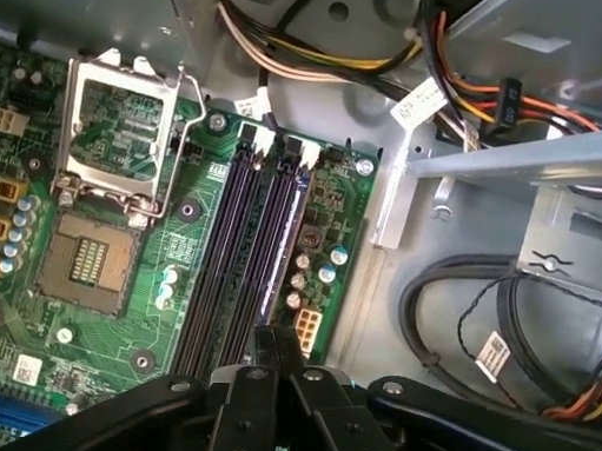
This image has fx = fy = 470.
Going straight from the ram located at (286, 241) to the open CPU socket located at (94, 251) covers 90 mm.
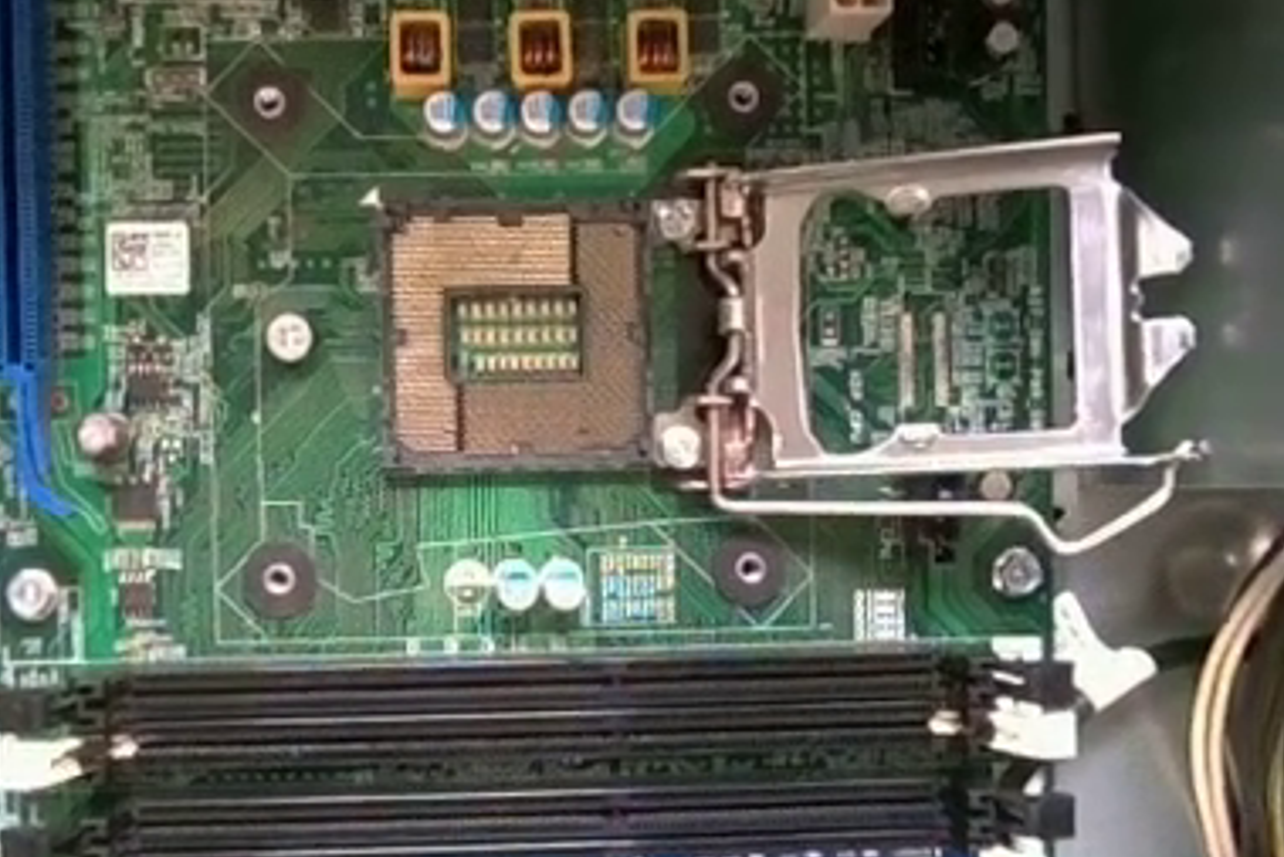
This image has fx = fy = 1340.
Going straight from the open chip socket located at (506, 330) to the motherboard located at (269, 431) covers 41 mm.
